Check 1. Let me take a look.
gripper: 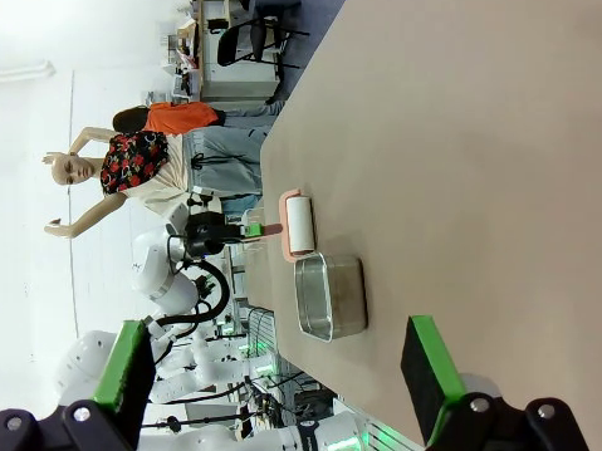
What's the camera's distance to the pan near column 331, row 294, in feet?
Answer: 2.0 ft
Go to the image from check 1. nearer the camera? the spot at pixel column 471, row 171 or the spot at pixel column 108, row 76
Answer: the spot at pixel column 471, row 171
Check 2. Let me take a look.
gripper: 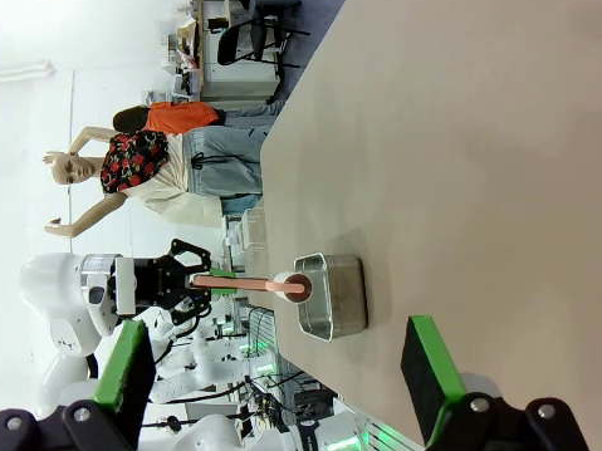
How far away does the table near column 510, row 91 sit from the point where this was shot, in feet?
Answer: 1.0 ft
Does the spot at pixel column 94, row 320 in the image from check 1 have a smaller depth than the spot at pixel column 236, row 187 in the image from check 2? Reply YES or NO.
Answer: NO
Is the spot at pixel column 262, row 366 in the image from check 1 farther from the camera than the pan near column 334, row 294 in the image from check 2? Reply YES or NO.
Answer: YES
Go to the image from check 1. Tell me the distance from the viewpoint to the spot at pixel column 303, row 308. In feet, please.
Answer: 2.5 ft
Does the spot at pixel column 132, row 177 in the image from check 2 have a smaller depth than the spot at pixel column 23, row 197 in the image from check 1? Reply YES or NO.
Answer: YES
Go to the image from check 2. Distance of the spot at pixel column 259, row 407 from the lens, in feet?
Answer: 7.8 ft
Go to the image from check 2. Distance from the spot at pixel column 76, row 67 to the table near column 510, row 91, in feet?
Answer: 17.2 ft
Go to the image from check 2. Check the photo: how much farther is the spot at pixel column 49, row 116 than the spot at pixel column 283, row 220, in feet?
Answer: 11.0 ft
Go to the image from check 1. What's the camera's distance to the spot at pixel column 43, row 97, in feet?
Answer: 14.4 ft
